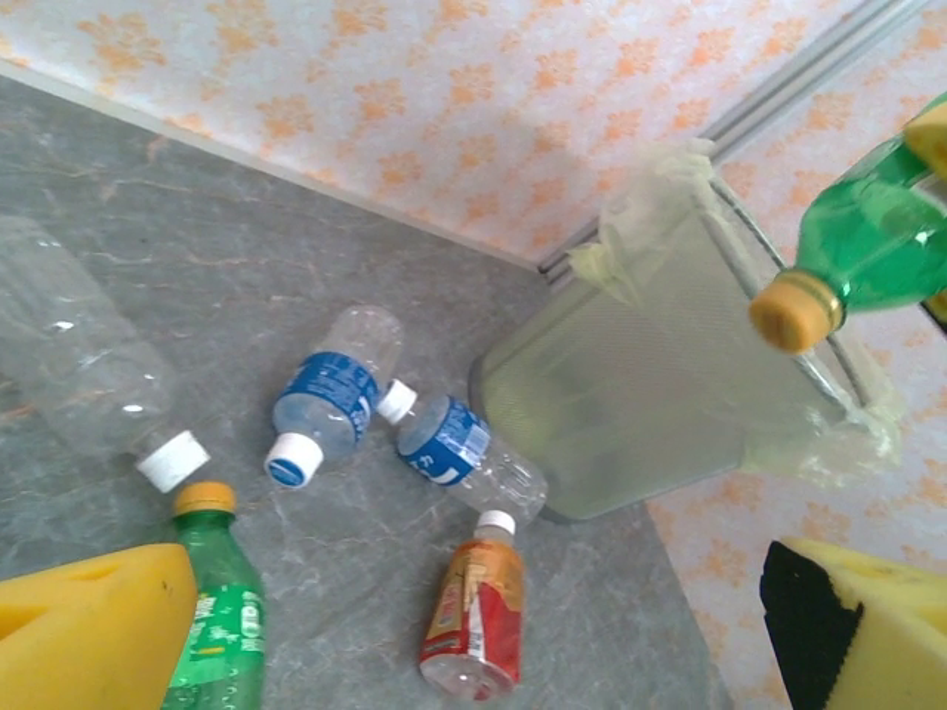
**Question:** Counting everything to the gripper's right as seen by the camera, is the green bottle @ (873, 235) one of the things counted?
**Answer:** Yes.

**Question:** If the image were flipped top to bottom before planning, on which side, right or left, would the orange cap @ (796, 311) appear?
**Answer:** Right.

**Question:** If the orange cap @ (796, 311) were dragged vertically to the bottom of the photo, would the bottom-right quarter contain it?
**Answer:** Yes.

